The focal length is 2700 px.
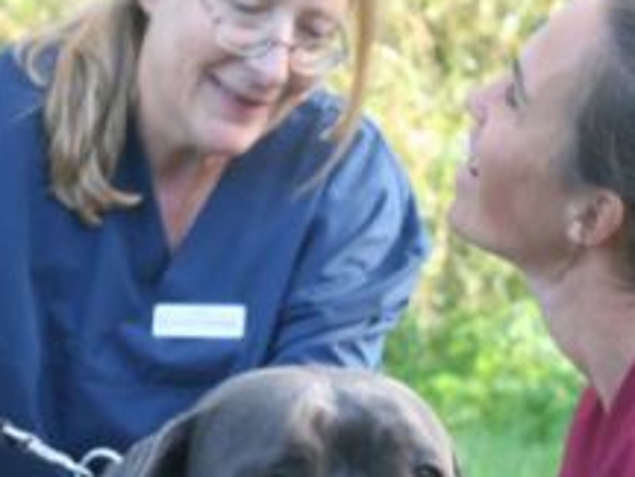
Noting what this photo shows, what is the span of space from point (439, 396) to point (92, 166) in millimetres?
6457

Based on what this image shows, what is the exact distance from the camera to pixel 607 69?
3.35 meters

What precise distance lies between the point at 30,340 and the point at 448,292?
22.2 feet

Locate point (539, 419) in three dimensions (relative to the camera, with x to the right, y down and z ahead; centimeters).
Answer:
(83, 68, 1012)

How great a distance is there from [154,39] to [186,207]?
27 cm

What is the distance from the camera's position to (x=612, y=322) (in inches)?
135

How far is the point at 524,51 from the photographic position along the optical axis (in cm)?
352

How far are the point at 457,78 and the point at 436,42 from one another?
212 millimetres

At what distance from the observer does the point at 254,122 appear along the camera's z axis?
404 centimetres

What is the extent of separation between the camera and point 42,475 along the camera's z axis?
13.3 feet

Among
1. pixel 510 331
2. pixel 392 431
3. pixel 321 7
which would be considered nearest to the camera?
pixel 392 431

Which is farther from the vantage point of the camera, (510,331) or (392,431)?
(510,331)

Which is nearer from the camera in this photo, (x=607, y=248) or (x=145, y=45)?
(x=607, y=248)

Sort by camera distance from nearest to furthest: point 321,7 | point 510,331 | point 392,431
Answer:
point 392,431, point 321,7, point 510,331

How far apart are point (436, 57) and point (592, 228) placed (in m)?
7.31

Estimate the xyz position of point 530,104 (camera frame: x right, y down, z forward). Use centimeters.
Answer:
(27, -17, 345)

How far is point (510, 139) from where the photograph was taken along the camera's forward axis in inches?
136

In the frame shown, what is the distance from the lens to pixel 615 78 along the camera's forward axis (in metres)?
3.34

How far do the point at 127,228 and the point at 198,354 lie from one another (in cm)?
22

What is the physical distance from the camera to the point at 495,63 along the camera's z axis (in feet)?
34.8

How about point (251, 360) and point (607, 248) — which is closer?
point (607, 248)

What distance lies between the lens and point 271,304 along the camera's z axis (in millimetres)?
4092

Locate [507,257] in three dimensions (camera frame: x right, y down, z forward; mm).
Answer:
(245, 25, 3513)
